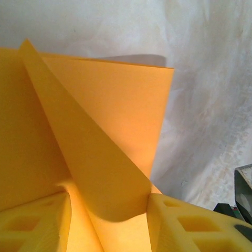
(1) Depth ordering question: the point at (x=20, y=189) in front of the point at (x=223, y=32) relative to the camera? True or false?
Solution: True
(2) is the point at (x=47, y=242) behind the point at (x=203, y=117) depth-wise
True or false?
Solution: False
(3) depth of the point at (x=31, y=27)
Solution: Roughly 6.0 cm
